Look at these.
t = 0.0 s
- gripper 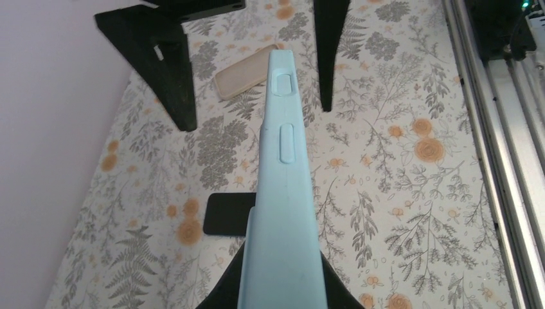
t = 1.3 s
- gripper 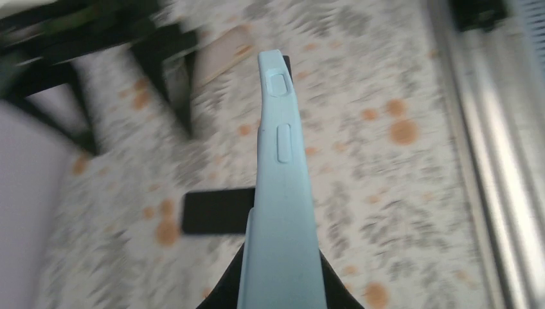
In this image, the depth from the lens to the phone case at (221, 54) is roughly 543 mm.
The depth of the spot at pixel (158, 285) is 436 mm.
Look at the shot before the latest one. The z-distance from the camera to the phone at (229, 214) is 452 mm.
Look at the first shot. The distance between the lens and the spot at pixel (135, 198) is 530 mm.
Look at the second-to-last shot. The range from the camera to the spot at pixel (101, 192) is 561 mm.
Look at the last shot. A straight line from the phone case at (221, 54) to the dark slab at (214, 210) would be 301 mm long.
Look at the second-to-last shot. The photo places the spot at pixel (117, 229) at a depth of 512 mm.
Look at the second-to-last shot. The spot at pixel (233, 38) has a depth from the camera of 642 mm.
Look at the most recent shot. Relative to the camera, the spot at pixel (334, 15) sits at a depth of 497 mm.
